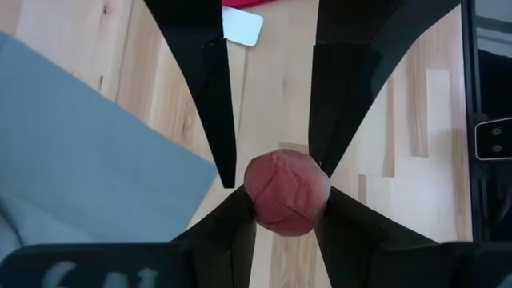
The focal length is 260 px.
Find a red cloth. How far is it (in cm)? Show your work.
Position in the image: (286, 183)
Opposite edges: (276, 151), (303, 233)
Size in pixels = sqrt((303 - 276)^2 + (233 - 151)^2) = 86 px
Physical size ≈ 2.9 cm
Distance = focal length * physical size / size in pixels = 260 * 2.9 / 86 = 8.8 cm
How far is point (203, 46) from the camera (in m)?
0.07
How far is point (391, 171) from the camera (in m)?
0.29
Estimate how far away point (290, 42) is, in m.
0.29
